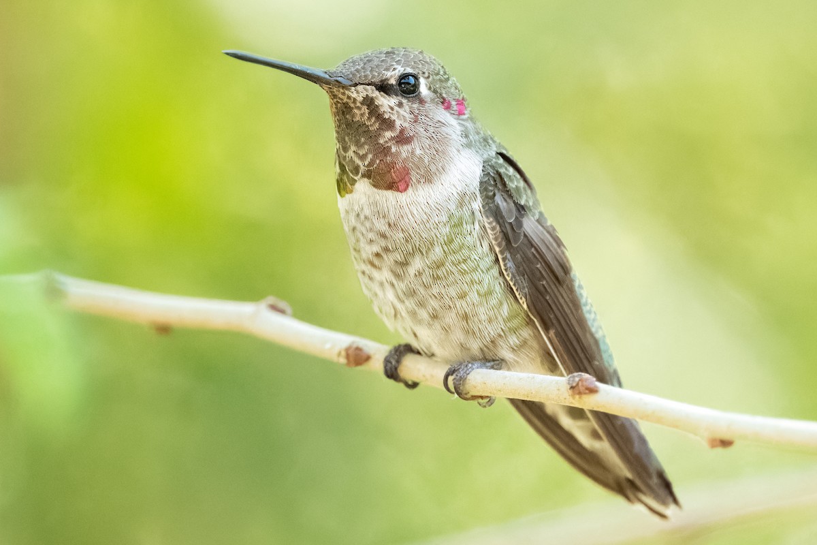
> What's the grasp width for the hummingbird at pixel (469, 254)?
28 mm
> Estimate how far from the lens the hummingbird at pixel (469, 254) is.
174 mm
